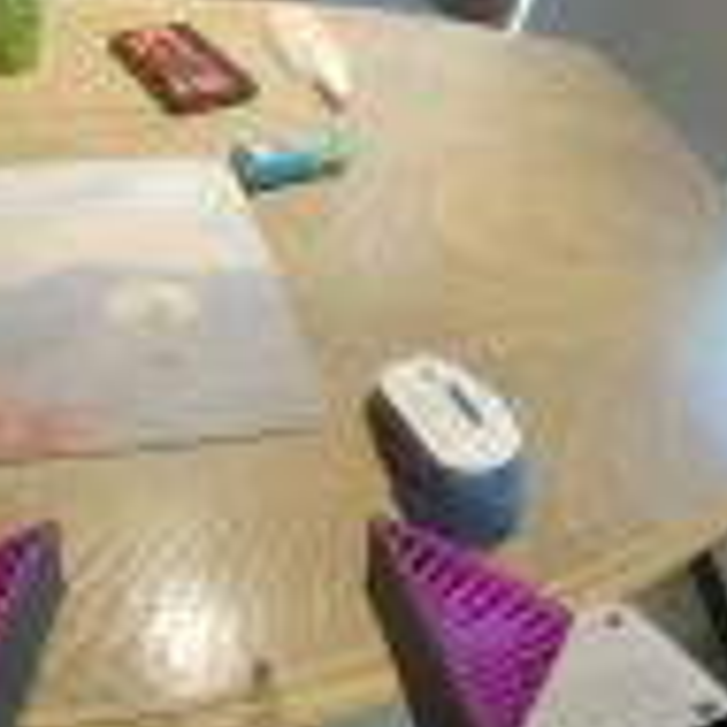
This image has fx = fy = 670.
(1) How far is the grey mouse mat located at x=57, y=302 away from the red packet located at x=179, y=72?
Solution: approx. 24.6 centimetres
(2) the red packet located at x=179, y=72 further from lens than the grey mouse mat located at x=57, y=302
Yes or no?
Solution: yes
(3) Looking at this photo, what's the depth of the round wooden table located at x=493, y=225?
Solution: approx. 50.6 centimetres
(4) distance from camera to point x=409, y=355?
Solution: approx. 39.9 centimetres
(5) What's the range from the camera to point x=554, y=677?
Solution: approx. 9.5 centimetres
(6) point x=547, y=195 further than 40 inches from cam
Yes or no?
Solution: no
